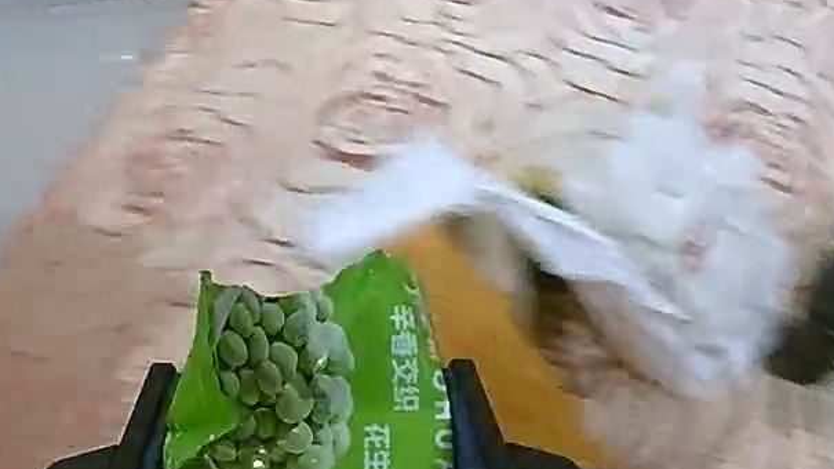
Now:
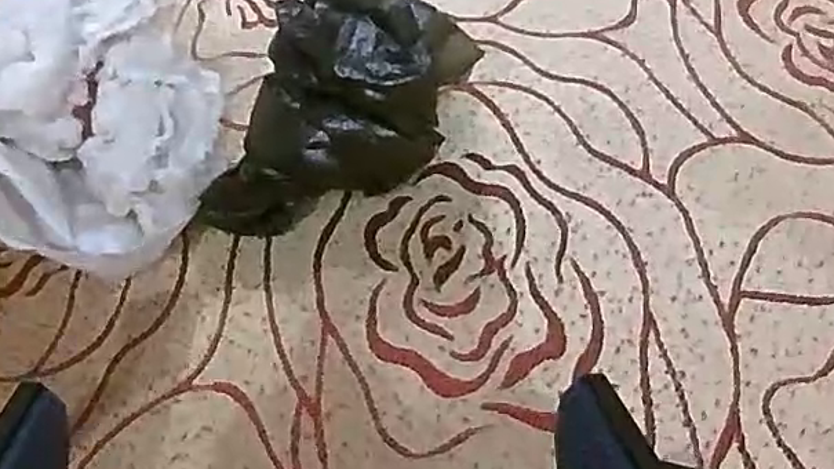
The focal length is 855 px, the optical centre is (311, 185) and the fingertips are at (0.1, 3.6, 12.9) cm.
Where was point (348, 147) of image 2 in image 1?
out of view
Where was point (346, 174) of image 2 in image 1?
out of view
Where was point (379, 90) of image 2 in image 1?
out of view
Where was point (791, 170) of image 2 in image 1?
out of view
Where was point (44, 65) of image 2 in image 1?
[688, 204]
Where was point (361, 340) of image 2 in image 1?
out of view
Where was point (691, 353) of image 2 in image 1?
out of view
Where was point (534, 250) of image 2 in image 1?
out of view
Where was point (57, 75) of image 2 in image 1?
[694, 214]
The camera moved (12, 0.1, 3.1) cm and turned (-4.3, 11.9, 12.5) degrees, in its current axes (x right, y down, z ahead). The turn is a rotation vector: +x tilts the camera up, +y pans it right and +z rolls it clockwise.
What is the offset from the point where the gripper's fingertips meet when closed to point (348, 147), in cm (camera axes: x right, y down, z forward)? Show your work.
Match in image 1: out of view, so can't triangulate
Depth by eye ~ 20.5 cm
Right of the camera = (x - centre x) * depth / focal length = (348 - 311) * 20.5 / 855 = 0.9 cm
Down from the camera = (y - centre y) * depth / focal length = (147 - 185) * 20.5 / 855 = -0.9 cm
From the fingertips = (right, down, depth) - fingertips = (0.9, -0.9, 20.5) - (0.1, 3.6, 12.9) = (0.8, -4.5, 7.6) cm
Is that point where the fingertips would close? no
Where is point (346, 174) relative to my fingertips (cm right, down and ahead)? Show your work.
Match in image 1: out of view, so can't triangulate
Depth by eye ~ 21.1 cm
Right of the camera = (x - centre x) * depth / focal length = (346 - 311) * 21.1 / 855 = 0.9 cm
Down from the camera = (y - centre y) * depth / focal length = (174 - 185) * 21.1 / 855 = -0.3 cm
From the fingertips = (right, down, depth) - fingertips = (0.9, -0.3, 21.1) - (0.1, 3.6, 12.9) = (0.8, -3.9, 8.2) cm
Is that point where the fingertips would close? no
